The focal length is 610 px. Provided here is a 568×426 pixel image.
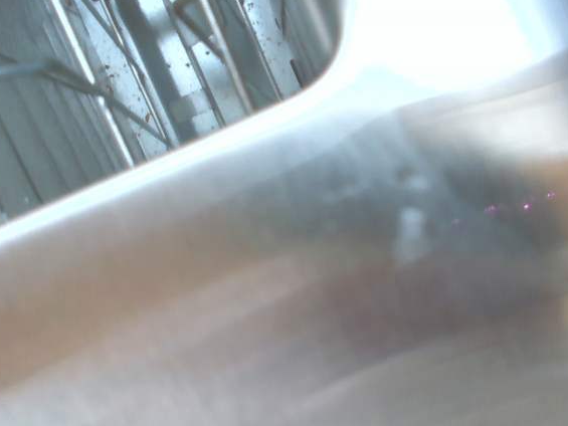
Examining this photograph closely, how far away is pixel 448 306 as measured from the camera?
4.5cm

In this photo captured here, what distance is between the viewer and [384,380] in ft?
0.149

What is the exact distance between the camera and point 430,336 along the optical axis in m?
0.045

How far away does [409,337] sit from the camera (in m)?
0.045

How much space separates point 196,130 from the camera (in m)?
0.190

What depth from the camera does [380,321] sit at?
4.5 cm

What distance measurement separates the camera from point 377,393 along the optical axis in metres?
0.045
